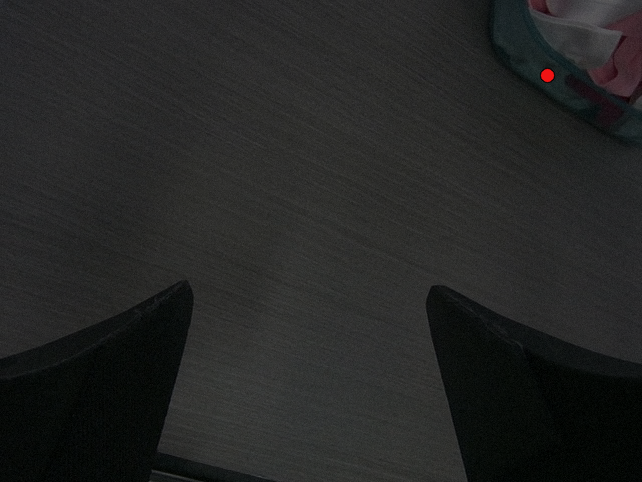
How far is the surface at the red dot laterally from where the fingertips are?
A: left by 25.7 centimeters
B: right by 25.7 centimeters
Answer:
B
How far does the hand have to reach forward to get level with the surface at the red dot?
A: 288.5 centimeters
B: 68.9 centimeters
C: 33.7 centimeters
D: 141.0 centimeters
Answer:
C
